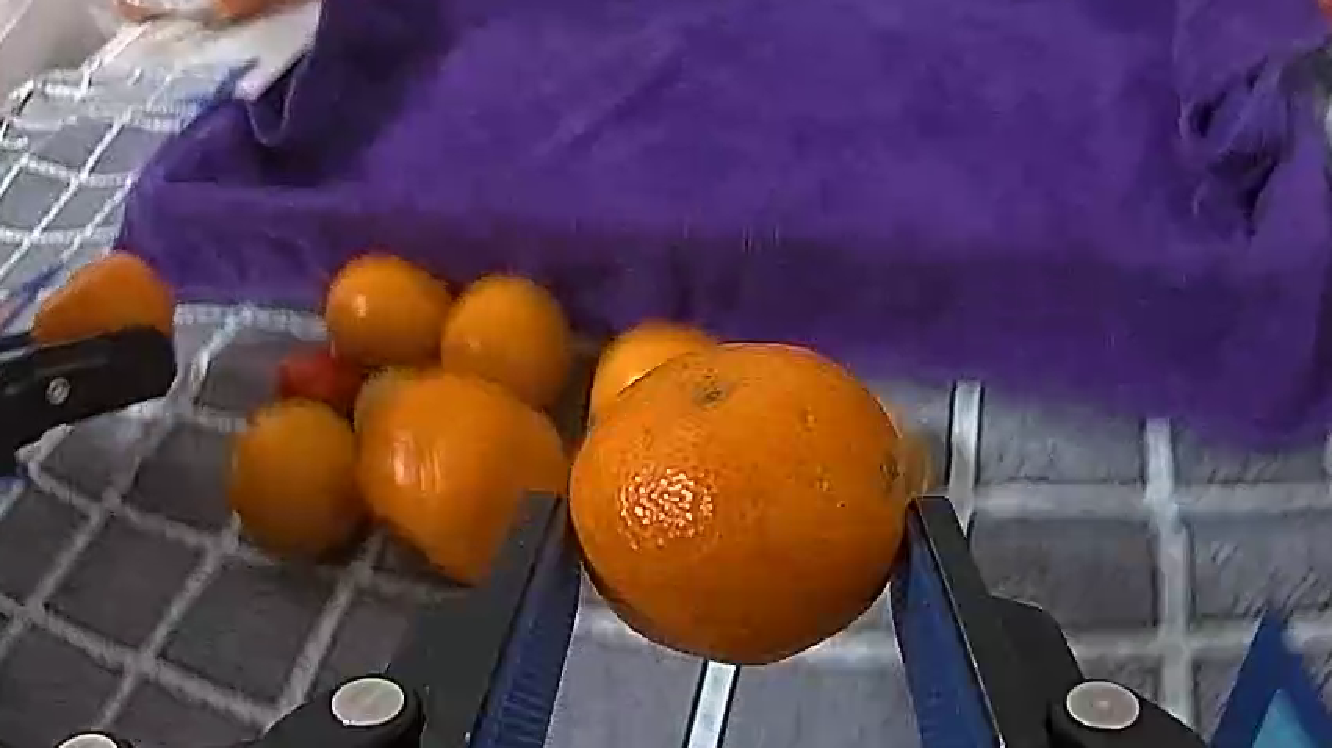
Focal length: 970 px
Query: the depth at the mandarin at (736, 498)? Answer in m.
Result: It's 0.103 m away.
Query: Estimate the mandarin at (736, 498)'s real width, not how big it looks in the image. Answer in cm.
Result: I'd estimate 3.9 cm.
